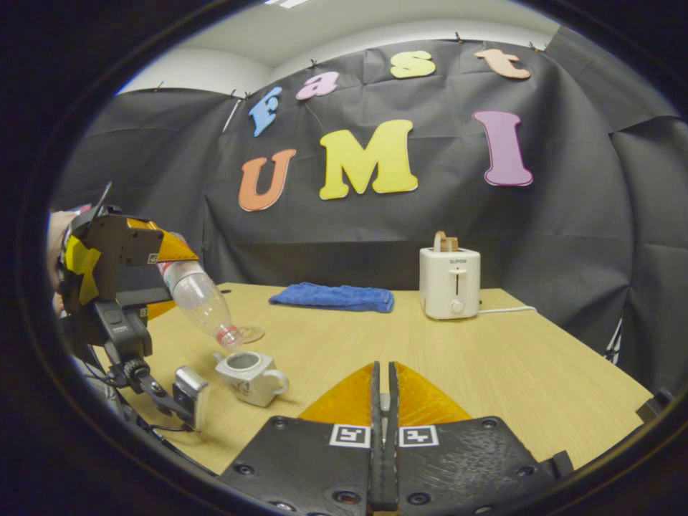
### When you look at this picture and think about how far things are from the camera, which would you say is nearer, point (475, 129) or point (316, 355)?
point (316, 355)

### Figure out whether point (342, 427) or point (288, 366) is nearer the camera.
point (342, 427)

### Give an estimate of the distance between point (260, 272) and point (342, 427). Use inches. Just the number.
38.0

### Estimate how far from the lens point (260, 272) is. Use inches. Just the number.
37.8

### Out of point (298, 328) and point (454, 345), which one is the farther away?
point (298, 328)

